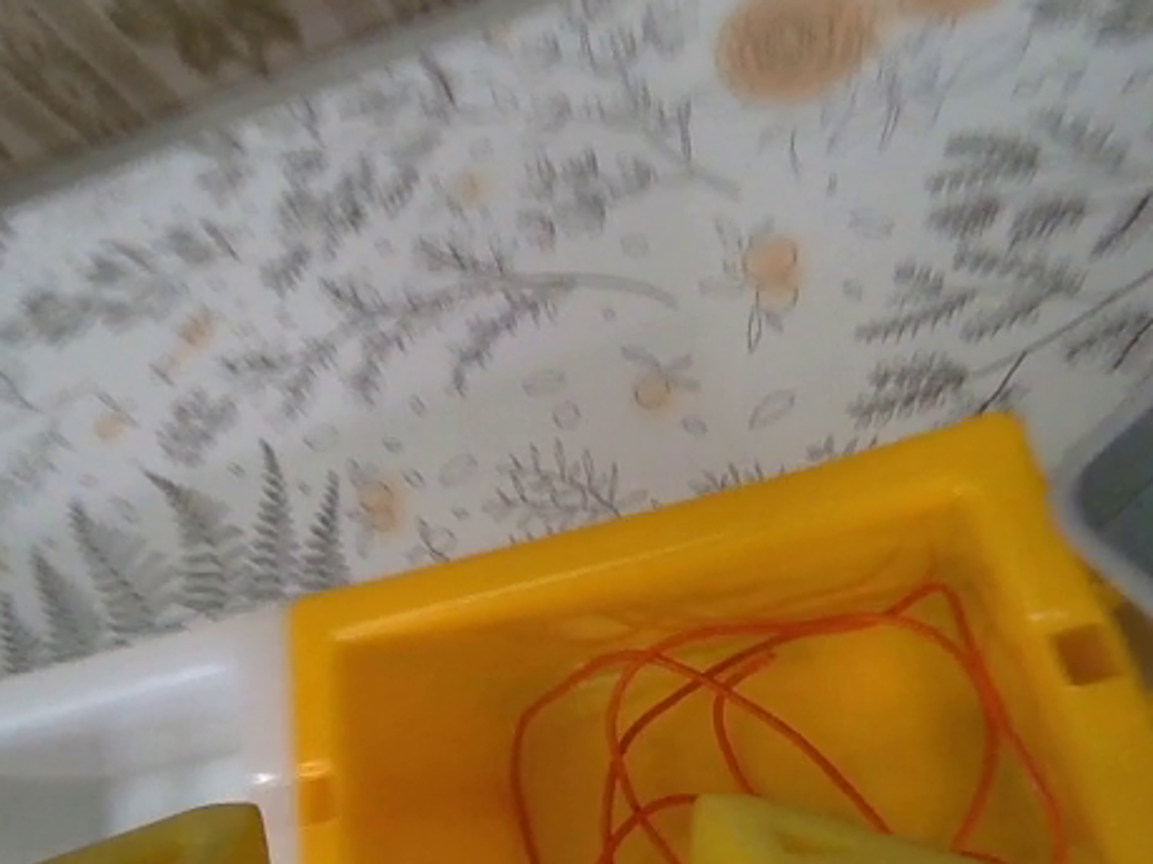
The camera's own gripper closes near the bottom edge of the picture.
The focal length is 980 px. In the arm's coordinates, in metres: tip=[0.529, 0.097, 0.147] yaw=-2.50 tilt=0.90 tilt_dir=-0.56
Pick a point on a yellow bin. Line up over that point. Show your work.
Yellow bin: at (661, 528)
Going straight down, the gripper lands at: (730, 852)
Offset right in the image: about 0.008 m, after correcting for the viewing angle (in raw pixels, the point is left of the landing spot)
Offset up in the image: about 0.046 m
Image right, in the arm's axes = (cos(yaw), sin(yaw)) = (cos(-2.50), sin(-2.50)) = (-0.801, -0.598)
Image up, in the arm's axes = (-sin(yaw), cos(yaw)) = (0.598, -0.801)
Move = offset right * image right + offset up * image up = 0.008 * (-0.801, -0.598) + 0.046 * (0.598, -0.801) = (0.021, -0.042) m
Goal = tip + move = (0.529, 0.097) + (0.021, -0.042) = (0.550, 0.055) m
Length of the move = sqrt(0.021^2 + (-0.042)^2) = 0.047 m
Lined up before the move (within 0.02 m)? 0.047 >= 0.02, so no
